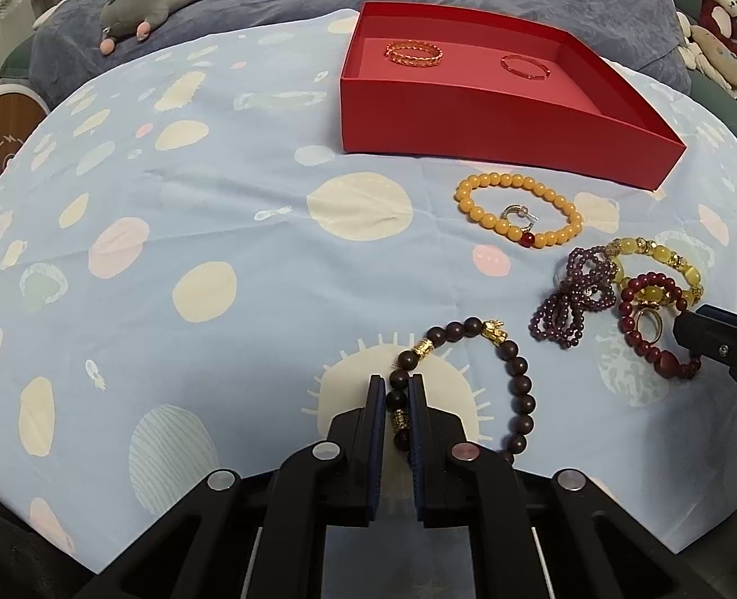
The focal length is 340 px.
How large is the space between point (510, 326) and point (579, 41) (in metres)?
0.35

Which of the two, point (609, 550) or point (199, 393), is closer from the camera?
point (609, 550)

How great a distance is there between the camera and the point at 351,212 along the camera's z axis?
17.0 cm

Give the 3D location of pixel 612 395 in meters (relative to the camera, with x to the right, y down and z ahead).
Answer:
(0.108, 0.044, 0.121)

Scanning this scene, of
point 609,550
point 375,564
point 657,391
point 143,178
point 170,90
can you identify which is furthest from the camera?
point 170,90

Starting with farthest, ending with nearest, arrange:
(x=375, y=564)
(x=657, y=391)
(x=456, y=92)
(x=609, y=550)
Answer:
(x=456, y=92)
(x=657, y=391)
(x=375, y=564)
(x=609, y=550)

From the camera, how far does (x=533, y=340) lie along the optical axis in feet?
0.45

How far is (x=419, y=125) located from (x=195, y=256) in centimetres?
13.8

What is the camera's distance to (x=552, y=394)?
12.4 cm

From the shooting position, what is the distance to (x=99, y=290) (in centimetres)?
15.0

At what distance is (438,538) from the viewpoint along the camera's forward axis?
3.88 inches

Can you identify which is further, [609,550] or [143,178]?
[143,178]

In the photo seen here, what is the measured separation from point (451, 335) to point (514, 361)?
0.03 m

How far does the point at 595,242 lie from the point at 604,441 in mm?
110

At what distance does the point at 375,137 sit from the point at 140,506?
22.0 centimetres

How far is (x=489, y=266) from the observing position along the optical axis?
15.4 cm

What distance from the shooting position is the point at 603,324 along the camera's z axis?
138 millimetres

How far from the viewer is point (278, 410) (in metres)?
0.12

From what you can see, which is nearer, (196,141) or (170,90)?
(196,141)

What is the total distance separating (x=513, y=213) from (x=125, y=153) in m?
0.29

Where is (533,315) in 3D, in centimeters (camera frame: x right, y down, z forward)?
(7.3, 0.8, 14.1)

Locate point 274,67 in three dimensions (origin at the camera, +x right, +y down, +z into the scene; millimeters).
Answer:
(-96, -222, 270)

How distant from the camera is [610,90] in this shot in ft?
0.71
